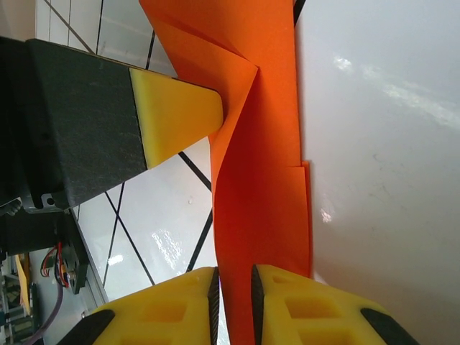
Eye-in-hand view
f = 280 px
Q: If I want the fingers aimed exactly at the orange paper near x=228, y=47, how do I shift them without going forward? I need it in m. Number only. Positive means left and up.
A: 0.003, 0.068
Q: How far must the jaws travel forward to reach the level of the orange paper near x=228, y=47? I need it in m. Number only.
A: 0.059
